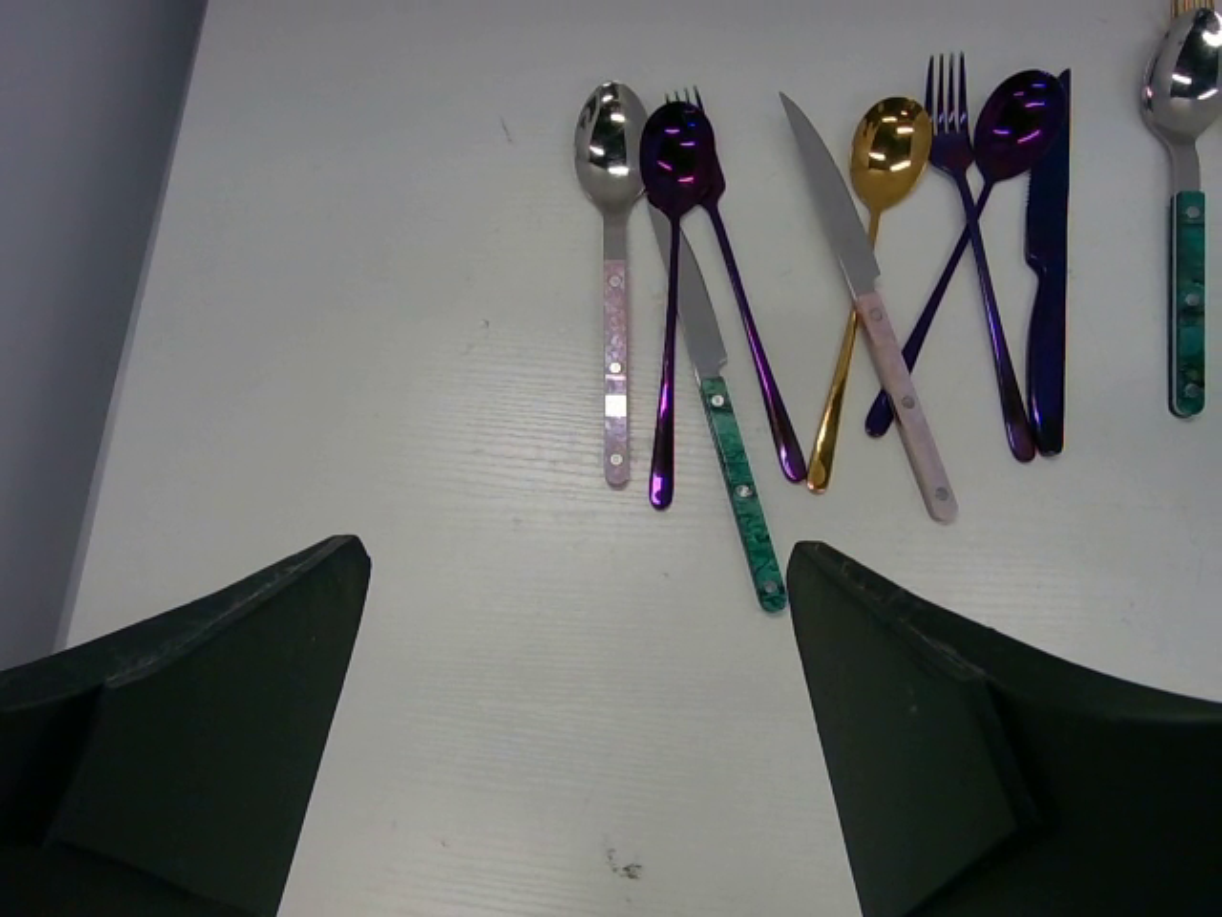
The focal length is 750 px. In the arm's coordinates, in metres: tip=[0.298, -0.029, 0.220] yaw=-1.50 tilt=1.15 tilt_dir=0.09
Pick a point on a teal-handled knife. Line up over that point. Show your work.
Teal-handled knife: pixel (707, 348)
Spot straight below the gripper: (613, 624)
Error right in the picture ≈ 0.048 m
Error up in the picture ≈ 0.134 m
Picture right, in the arm's axes = (cos(yaw), sin(yaw)) = (cos(-1.50), sin(-1.50)) = (0.071, -0.997)
Picture up, in the arm's axes = (-sin(yaw), cos(yaw)) = (0.997, 0.071)
Move = error right * picture right + error up * picture up = 0.048 * (0.071, -0.997) + 0.134 * (0.997, 0.071) = (0.137, -0.038) m
Goal = tip + move = (0.298, -0.029) + (0.137, -0.038) = (0.435, -0.067) m
Distance to move = sqrt(0.137^2 + (-0.038)^2) = 0.142 m
Lined up before the move (within 0.02 m)? 0.142 >= 0.02, so no
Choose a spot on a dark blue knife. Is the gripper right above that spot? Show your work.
Dark blue knife: pixel (1051, 176)
Spot straight below the gripper: (613, 624)
Error right in the picture ≈ 0.225 m
Error up in the picture ≈ 0.223 m
Picture right, in the arm's axes = (cos(yaw), sin(yaw)) = (cos(-1.50), sin(-1.50)) = (0.071, -0.997)
Picture up, in the arm's axes = (-sin(yaw), cos(yaw)) = (0.997, 0.071)
Move = error right * picture right + error up * picture up = 0.225 * (0.071, -0.997) + 0.223 * (0.997, 0.071) = (0.238, -0.208) m
Goal = tip + move = (0.298, -0.029) + (0.238, -0.208) = (0.536, -0.237) m
Distance to move = sqrt(0.238^2 + (-0.208)^2) = 0.316 m
Lined up (within 0.02 m)? 0.316 >= 0.02, so no
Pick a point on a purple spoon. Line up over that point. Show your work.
Purple spoon: pixel (673, 138)
Spot straight below the gripper: (613, 624)
Error right in the picture ≈ 0.032 m
Error up in the picture ≈ 0.235 m
Picture right, in the arm's axes = (cos(yaw), sin(yaw)) = (cos(-1.50), sin(-1.50)) = (0.071, -0.997)
Picture up, in the arm's axes = (-sin(yaw), cos(yaw)) = (0.997, 0.071)
Move = error right * picture right + error up * picture up = 0.032 * (0.071, -0.997) + 0.235 * (0.997, 0.071) = (0.237, -0.015) m
Goal = tip + move = (0.298, -0.029) + (0.237, -0.015) = (0.535, -0.044) m
Distance to move = sqrt(0.237^2 + (-0.015)^2) = 0.237 m
Lined up before the move (within 0.02 m)? 0.237 >= 0.02, so no
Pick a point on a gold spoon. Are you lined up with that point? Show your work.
Gold spoon: pixel (892, 138)
Spot straight below the gripper: (613, 624)
Error right in the picture ≈ 0.140 m
Error up in the picture ≈ 0.232 m
Picture right, in the arm's axes = (cos(yaw), sin(yaw)) = (cos(-1.50), sin(-1.50)) = (0.071, -0.997)
Picture up, in the arm's axes = (-sin(yaw), cos(yaw)) = (0.997, 0.071)
Move = error right * picture right + error up * picture up = 0.140 * (0.071, -0.997) + 0.232 * (0.997, 0.071) = (0.241, -0.123) m
Goal = tip + move = (0.298, -0.029) + (0.241, -0.123) = (0.539, -0.152) m
Distance to move = sqrt(0.241^2 + (-0.123)^2) = 0.271 m
Lined up (within 0.02 m)? 0.271 >= 0.02, so no
